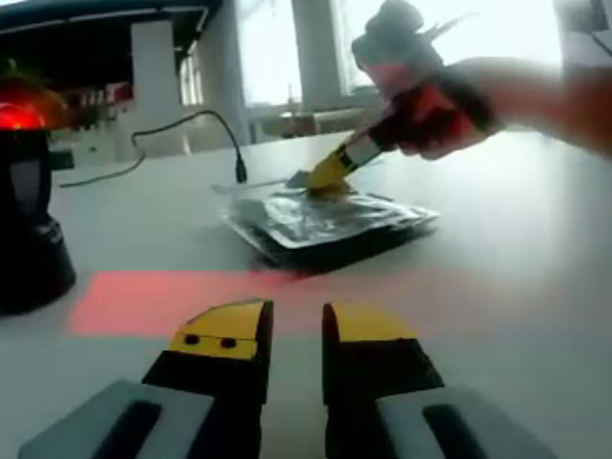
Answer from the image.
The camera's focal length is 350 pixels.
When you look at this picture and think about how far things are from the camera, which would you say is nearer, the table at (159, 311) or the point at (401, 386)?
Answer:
the point at (401, 386)
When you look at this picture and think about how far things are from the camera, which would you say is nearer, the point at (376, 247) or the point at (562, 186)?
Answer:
the point at (376, 247)
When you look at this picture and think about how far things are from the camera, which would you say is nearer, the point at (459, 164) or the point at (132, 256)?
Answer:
the point at (132, 256)
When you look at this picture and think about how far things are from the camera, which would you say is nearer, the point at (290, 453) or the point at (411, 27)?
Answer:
the point at (290, 453)
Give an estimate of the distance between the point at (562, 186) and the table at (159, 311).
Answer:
17.1 in
